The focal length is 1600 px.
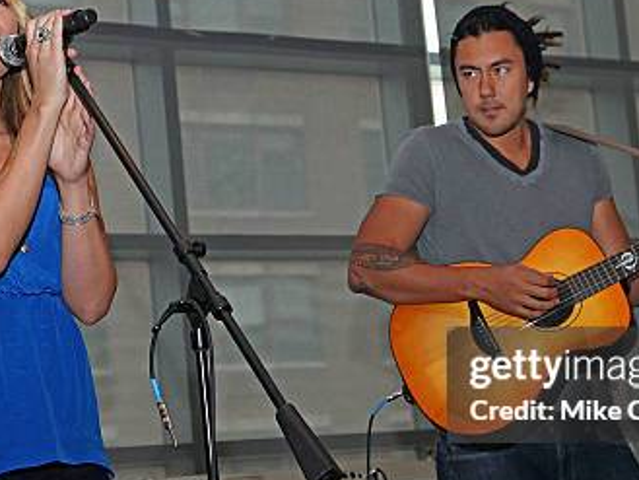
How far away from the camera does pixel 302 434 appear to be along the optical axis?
1959mm

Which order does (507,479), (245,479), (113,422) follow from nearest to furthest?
(507,479) → (245,479) → (113,422)

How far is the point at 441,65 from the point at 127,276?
4.08 ft

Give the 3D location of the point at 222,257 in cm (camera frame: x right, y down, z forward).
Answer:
(-28, 5, 464)

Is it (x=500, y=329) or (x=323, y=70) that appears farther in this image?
(x=323, y=70)

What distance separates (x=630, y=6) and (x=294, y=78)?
1.30 meters

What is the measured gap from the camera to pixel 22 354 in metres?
2.04

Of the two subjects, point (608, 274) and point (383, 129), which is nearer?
point (608, 274)

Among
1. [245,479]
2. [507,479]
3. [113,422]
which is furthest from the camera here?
[113,422]

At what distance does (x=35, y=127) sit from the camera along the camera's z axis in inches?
80.8

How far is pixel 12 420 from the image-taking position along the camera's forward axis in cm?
199

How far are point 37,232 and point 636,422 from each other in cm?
225

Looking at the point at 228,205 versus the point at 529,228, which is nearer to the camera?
the point at 529,228

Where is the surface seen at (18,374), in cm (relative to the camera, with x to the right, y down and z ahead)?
(-38, 17, 203)

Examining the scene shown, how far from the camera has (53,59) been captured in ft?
6.72

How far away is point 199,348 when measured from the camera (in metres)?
2.12

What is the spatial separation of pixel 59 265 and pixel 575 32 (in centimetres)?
349

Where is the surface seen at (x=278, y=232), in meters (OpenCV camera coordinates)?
(-0.12, -0.02, 4.76)

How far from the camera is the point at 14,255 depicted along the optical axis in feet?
6.89

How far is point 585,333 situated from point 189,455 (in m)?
1.74

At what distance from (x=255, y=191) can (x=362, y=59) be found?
56 centimetres

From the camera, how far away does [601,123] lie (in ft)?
17.5

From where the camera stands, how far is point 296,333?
4726 millimetres
